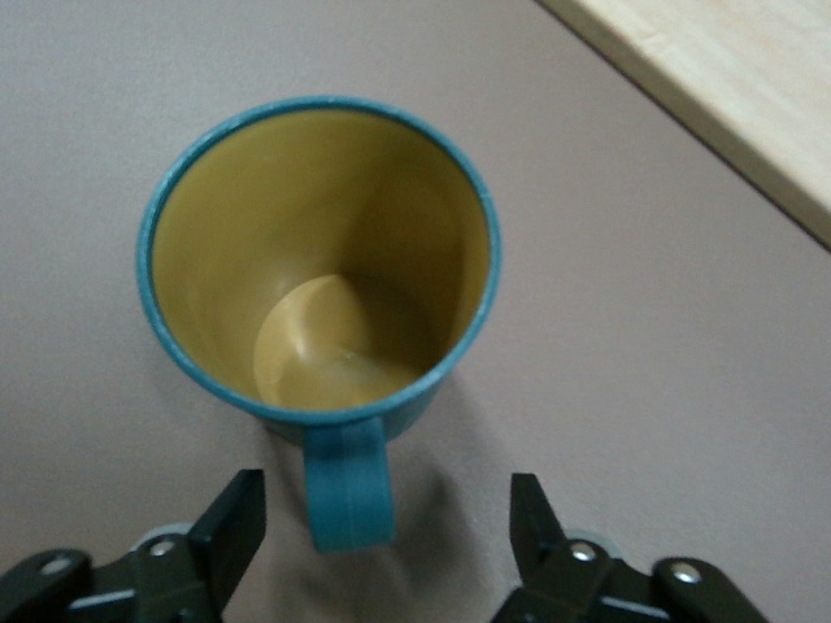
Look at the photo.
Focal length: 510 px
Question: Express the cup's location in a fingertip-centered frame whose axes match the camera (x right, y down, z forward). Units: cm.
Answer: (-3.0, -8.2, 3.7)

